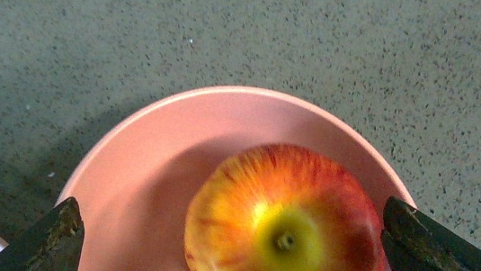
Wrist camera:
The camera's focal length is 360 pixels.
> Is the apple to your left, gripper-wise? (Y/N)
N.
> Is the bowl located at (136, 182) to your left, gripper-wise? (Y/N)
Y.
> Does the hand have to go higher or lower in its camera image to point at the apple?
Down.
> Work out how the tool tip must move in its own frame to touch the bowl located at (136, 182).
3.3 cm to the left, then 2.8 cm down, then 4.3 cm forward.
